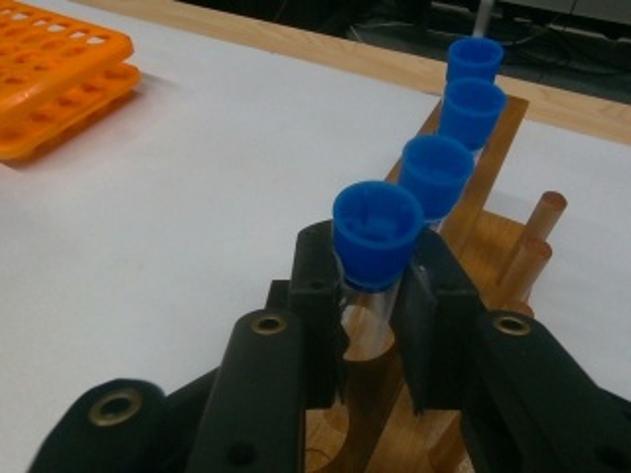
1. How far back from the lens is the spot at pixel column 562, row 225?
roughly 10 inches
2. Tell me how far into the scene the wooden rack near column 488, row 247 sits, measured from the camera.
roughly 9 inches
3. In three-dimensional space, how far apart are the wooden rack near column 488, row 247 and the spot at pixel column 249, row 28?
roughly 15 inches
4. distance camera the spot at pixel column 75, row 26
roughly 13 inches
5. If you measured from the camera, would the spot at pixel column 194, row 156 or the spot at pixel column 346, row 69 be closer?
the spot at pixel column 194, row 156
6. How much more remote from the camera is the spot at pixel column 249, row 28 than the spot at pixel column 525, row 326?
roughly 16 inches
7. Next, the distance between the spot at pixel column 75, row 26 and the spot at pixel column 346, row 69.
roughly 9 inches
